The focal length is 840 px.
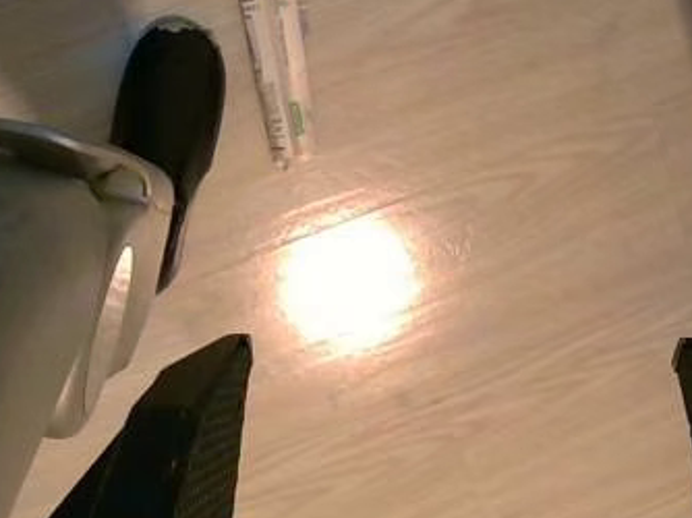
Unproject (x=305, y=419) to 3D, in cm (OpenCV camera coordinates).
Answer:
(-3.2, 13.1, 68.9)

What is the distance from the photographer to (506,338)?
693mm

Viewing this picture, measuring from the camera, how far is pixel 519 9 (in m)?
0.62

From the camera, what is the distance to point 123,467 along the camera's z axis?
8.0 cm

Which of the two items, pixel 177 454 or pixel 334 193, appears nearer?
pixel 177 454

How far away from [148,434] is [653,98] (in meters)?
0.64

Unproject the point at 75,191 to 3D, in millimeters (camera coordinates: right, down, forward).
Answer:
(-78, -20, 247)

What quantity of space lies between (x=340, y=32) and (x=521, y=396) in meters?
0.34

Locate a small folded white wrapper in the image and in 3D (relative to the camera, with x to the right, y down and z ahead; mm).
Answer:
[274,88], at (-51, -123, 607)

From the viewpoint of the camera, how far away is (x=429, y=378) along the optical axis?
69.4 cm

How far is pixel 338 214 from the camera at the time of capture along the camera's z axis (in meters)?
0.64

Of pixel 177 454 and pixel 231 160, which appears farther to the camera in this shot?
pixel 231 160

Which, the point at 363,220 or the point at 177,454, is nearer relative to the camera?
the point at 177,454

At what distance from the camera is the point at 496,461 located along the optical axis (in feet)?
2.37

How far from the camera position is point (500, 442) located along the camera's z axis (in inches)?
28.31

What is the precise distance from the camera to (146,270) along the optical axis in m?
0.31

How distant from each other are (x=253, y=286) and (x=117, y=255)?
1.250 feet
